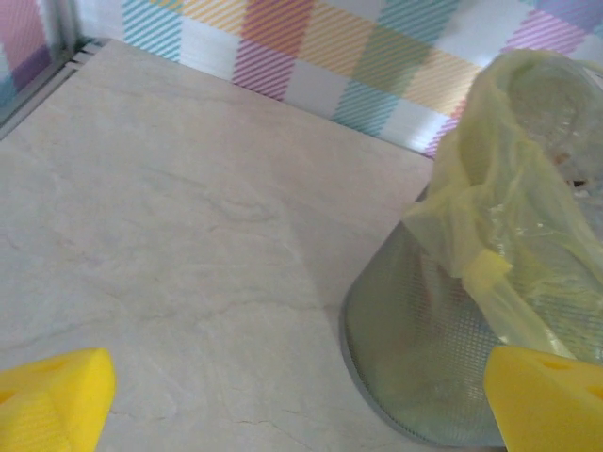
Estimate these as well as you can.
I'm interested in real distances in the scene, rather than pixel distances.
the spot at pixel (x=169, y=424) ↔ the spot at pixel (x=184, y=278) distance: 13.7 cm
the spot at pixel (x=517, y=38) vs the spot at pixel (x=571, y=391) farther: The spot at pixel (x=517, y=38)
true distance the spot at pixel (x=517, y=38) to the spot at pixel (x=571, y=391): 56.9 cm
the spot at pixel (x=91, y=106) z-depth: 48.0 cm
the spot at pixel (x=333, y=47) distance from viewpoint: 53.6 cm
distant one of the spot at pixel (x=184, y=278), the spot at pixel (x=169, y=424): The spot at pixel (x=184, y=278)
